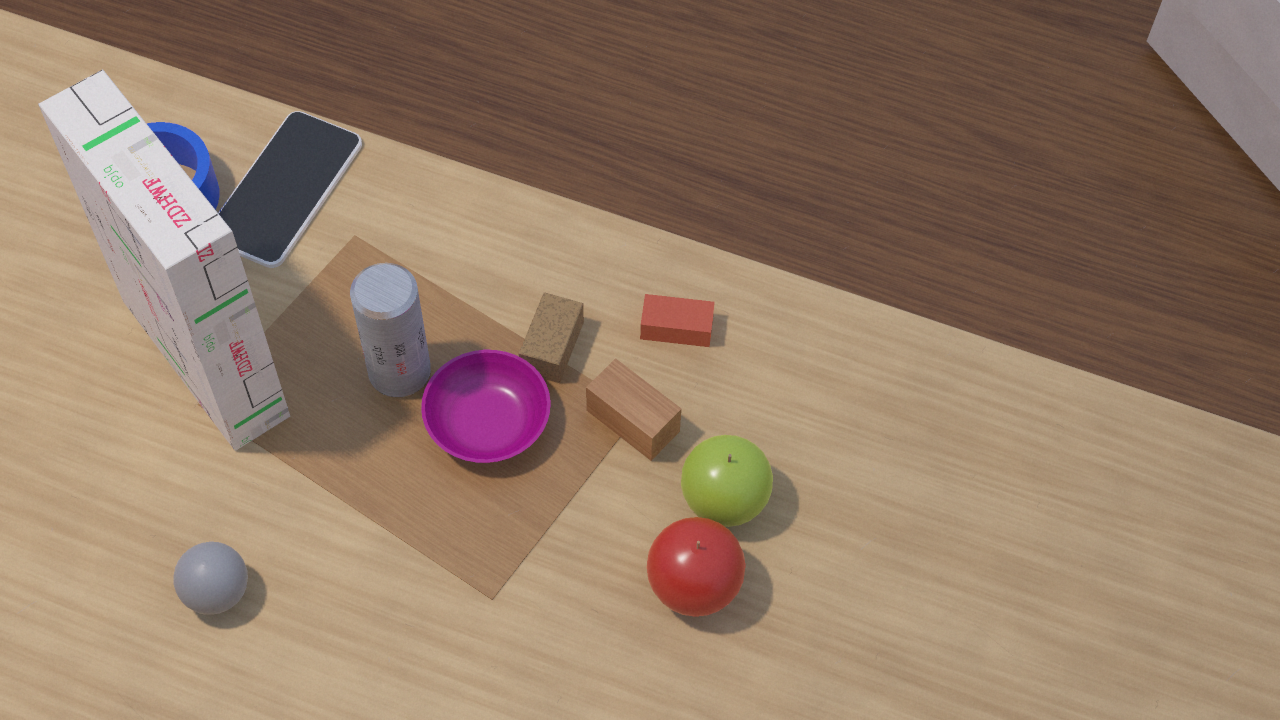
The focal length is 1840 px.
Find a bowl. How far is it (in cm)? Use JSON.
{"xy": [485, 406], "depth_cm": 154.3}
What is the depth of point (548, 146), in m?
2.52
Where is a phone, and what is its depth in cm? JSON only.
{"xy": [287, 186], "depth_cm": 165.0}
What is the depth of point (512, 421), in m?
1.54
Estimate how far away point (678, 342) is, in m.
1.58
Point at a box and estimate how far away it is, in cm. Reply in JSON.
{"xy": [553, 335], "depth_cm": 154.5}
